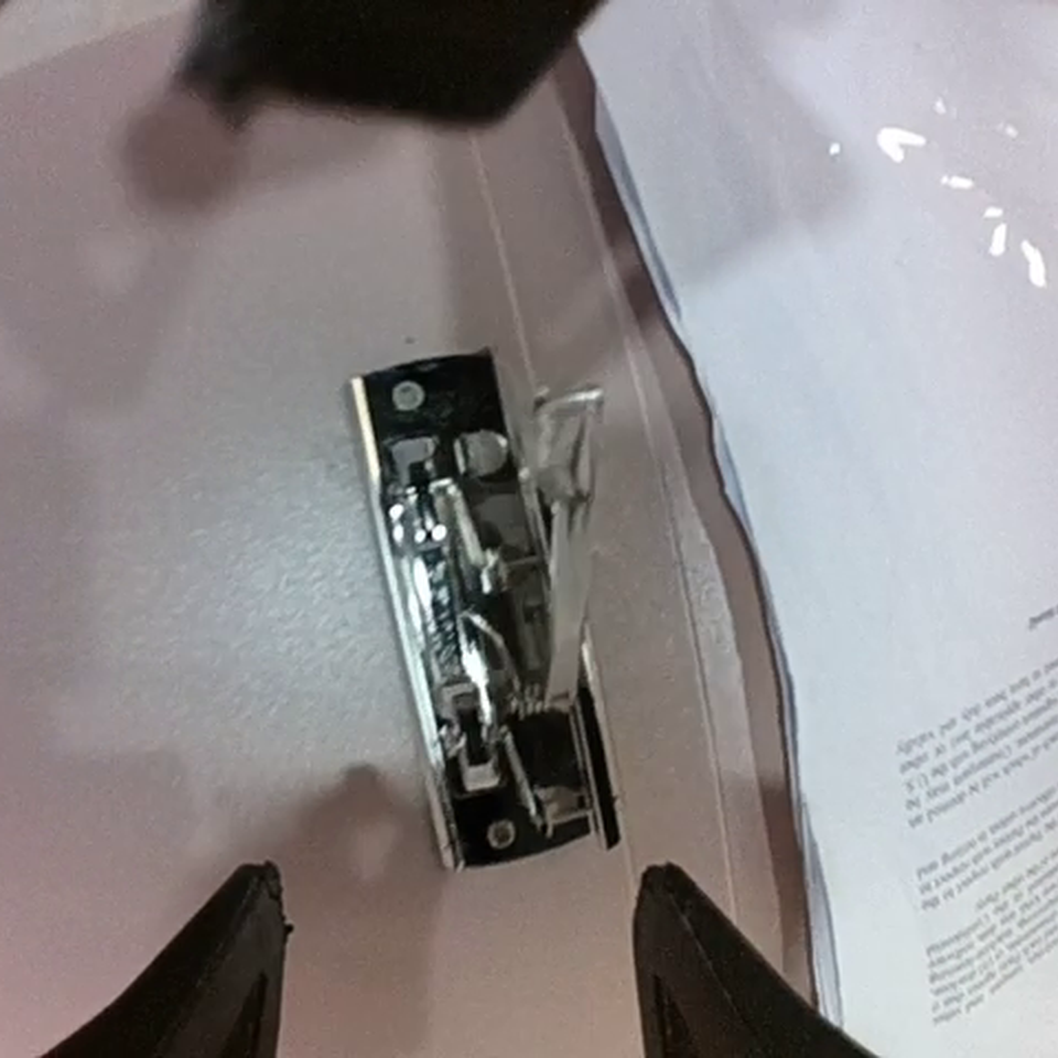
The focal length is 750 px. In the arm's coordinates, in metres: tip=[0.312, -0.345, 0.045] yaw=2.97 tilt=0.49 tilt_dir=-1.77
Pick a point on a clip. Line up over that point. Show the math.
Clip: pixel (497, 618)
Spot straight below the gripper: (455, 813)
Gap right in the picture: about 0.007 m
Gap up in the picture: about 0.037 m
Picture right, in the arm's axes = (cos(yaw), sin(yaw)) = (cos(2.97), sin(2.97)) = (-0.985, 0.171)
Picture up, in the arm's axes = (-sin(yaw), cos(yaw)) = (-0.171, -0.985)
Move = gap right * picture right + gap up * picture up = 0.007 * (-0.985, 0.171) + 0.037 * (-0.171, -0.985) = (-0.013, -0.035) m
Target = tip + move = (0.312, -0.345) + (-0.013, -0.035) = (0.299, -0.380) m
Distance to move = sqrt((-0.013)^2 + (-0.035)^2) = 0.037 m
Lined up before moving (within 0.02 m)? 0.037 >= 0.02, so no
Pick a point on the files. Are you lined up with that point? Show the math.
Files: pixel (948, 439)
Spot straight below the gripper: (455, 813)
Gap right in the picture: about 0.106 m
Gap up in the picture: about 0.072 m
Picture right, in the arm's axes = (cos(yaw), sin(yaw)) = (cos(2.97), sin(2.97)) = (-0.985, 0.171)
Picture up, in the arm's axes = (-sin(yaw), cos(yaw)) = (-0.171, -0.985)
Move = gap right * picture right + gap up * picture up = 0.106 * (-0.985, 0.171) + 0.072 * (-0.171, -0.985) = (-0.117, -0.053) m
Target = tip + move = (0.312, -0.345) + (-0.117, -0.053) = (0.195, -0.398) m
Distance to move = sqrt((-0.117)^2 + (-0.053)^2) = 0.128 m
Lined up (within 0.02 m)? 0.128 >= 0.02, so no
